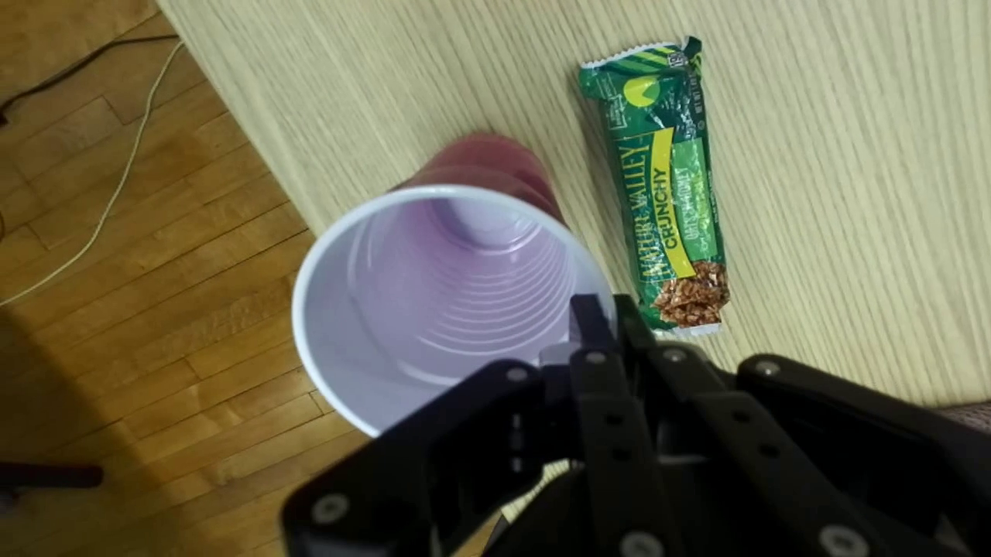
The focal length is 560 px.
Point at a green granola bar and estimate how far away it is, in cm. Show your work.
Position in the image: (645, 82)
Endpoints: (638, 47), (670, 329)
Size in pixels = sqrt((670 - 638)^2 + (329 - 47)^2) = 284 px
Real size: about 12.7 cm
Depth = focal length * real size / size in pixels = 560 * 12.7 / 284 = 25.0 cm
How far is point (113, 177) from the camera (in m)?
0.993
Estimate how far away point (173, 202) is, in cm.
100.4
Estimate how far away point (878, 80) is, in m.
0.247
